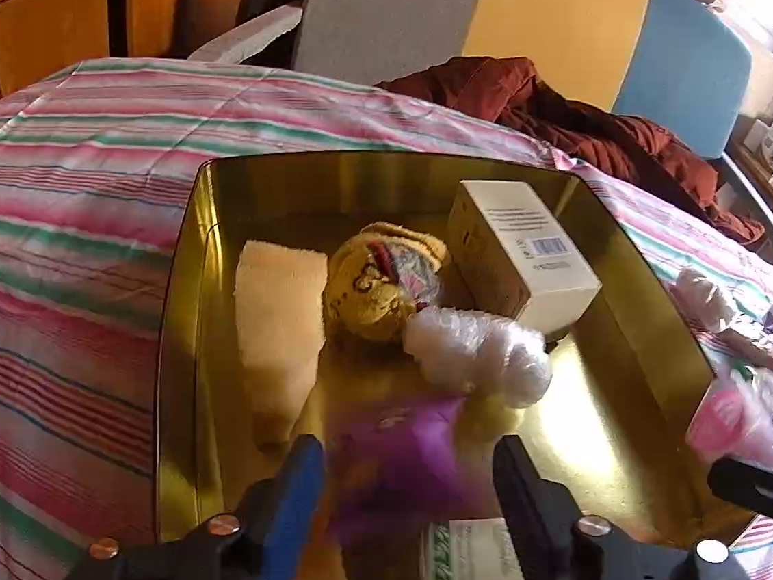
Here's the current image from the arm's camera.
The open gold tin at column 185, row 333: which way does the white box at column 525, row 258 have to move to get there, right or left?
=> left
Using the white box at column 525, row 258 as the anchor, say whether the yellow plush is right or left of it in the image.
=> left
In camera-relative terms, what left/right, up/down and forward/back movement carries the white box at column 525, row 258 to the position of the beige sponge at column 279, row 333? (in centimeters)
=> left by 11.1 / down by 4.0 / back by 6.4
